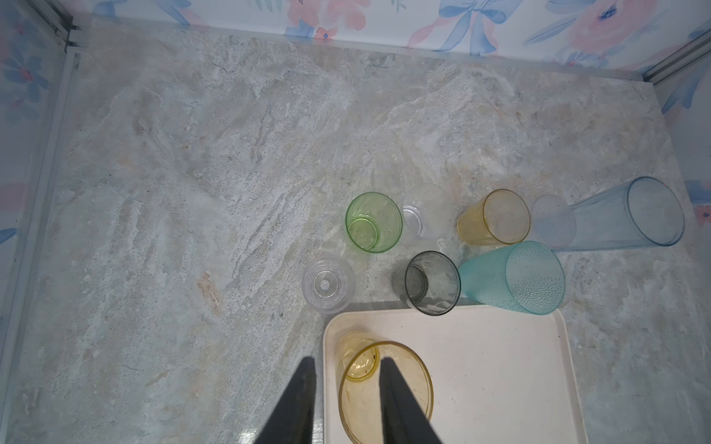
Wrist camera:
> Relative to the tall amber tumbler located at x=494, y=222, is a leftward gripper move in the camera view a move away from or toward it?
away from
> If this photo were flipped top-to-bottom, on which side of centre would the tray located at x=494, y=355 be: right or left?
right
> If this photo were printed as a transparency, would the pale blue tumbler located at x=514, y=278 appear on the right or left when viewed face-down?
left
